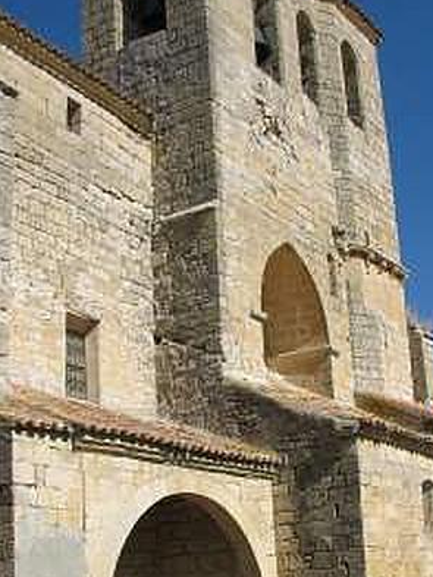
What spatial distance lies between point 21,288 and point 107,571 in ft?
12.4

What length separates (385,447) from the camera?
12.7 m

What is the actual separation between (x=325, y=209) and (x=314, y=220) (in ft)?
1.95

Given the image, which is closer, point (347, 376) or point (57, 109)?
point (57, 109)

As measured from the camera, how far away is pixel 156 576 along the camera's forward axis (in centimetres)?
1321

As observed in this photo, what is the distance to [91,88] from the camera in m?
14.1

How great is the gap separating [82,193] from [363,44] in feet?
32.6

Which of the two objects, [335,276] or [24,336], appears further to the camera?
[335,276]

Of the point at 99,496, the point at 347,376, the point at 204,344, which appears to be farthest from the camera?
the point at 347,376

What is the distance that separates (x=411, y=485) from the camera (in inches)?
526

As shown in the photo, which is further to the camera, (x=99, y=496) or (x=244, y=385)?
(x=244, y=385)

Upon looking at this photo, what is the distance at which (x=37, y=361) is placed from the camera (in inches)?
459

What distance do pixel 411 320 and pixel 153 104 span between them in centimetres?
828

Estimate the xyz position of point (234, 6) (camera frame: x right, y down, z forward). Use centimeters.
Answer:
(30, -478, 1640)

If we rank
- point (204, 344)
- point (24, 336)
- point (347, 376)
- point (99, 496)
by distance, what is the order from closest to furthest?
point (99, 496) < point (24, 336) < point (204, 344) < point (347, 376)

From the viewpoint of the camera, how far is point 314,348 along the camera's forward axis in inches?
631

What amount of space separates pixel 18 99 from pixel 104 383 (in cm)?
389

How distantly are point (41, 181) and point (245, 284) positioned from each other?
3437 mm

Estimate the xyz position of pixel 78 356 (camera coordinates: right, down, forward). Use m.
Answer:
(-1.83, 0.90, 12.72)

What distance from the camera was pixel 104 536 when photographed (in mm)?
9673

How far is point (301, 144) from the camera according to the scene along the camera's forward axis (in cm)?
1716

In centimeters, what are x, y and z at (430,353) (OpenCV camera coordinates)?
(479, 144, 2107)

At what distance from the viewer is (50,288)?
1221 centimetres
